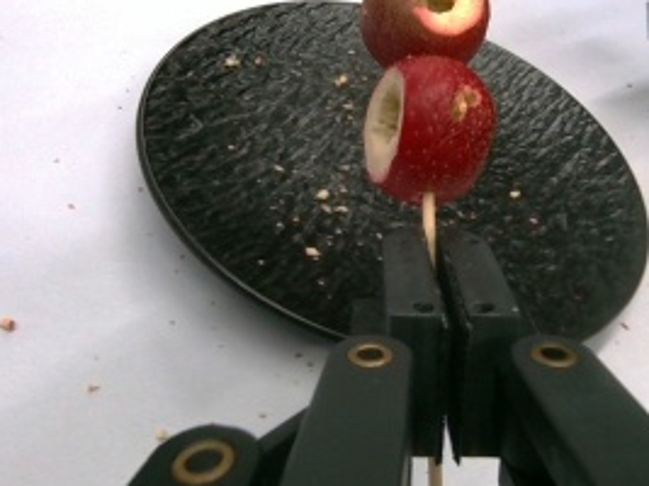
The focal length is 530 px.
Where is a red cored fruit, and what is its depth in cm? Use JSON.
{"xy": [429, 127], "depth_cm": 9.1}
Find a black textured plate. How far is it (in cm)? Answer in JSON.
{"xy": [256, 93], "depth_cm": 22.6}
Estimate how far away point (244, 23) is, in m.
0.242
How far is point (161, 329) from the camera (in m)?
0.161
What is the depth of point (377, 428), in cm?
5.8
